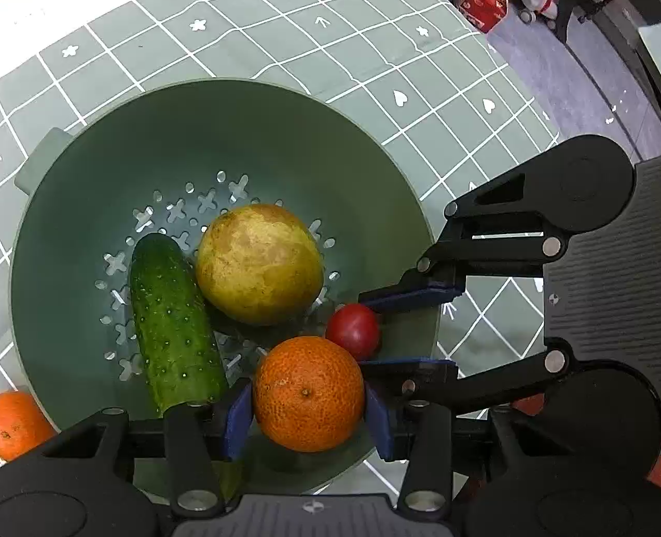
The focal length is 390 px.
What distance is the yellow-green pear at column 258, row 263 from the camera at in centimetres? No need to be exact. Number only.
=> 18
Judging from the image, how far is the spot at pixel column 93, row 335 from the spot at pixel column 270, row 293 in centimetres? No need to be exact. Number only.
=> 10
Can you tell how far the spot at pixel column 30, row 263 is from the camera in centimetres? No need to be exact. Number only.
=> 13
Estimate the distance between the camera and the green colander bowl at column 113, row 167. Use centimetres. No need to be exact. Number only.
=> 17
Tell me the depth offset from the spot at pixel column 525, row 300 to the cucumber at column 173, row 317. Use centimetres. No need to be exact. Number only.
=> -14
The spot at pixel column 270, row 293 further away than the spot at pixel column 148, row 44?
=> no
